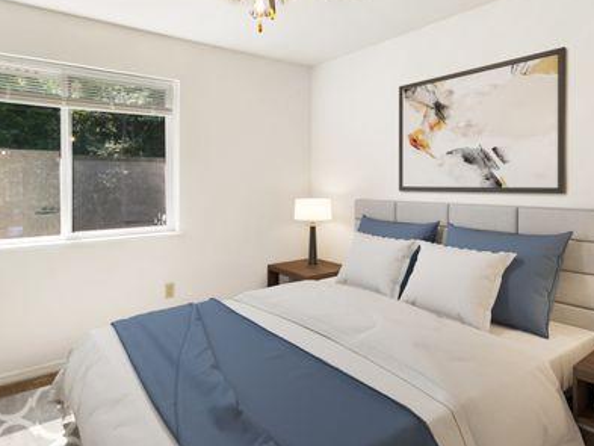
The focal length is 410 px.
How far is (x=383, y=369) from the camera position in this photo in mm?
1719

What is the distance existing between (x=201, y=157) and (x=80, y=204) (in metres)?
0.99

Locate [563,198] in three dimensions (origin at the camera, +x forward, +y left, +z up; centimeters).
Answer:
(236, -155, 14)

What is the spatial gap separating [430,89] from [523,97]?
2.28 ft

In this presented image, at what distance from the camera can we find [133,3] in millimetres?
2618

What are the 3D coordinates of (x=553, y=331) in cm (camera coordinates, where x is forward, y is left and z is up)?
(220, -136, -57)

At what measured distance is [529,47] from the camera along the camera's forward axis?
242 cm

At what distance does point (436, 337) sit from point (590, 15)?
6.32 ft

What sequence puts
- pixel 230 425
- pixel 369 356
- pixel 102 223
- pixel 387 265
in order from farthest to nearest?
pixel 102 223 → pixel 387 265 → pixel 369 356 → pixel 230 425

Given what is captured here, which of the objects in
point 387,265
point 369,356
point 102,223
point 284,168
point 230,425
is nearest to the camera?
point 230,425

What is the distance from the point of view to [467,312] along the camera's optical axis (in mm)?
2158

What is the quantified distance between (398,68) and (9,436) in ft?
11.3

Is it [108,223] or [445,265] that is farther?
[108,223]

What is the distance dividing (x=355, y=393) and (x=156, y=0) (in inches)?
99.9

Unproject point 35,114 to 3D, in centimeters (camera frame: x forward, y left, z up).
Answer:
(293, 185, 78)

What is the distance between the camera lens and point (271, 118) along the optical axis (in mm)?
3898

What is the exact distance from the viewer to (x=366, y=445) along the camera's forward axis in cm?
128

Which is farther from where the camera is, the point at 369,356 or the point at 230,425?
the point at 369,356

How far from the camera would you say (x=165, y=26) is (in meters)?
3.01

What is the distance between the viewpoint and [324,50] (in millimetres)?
3572

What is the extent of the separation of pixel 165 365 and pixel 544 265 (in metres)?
1.92

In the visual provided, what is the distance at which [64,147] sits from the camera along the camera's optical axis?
3.05m
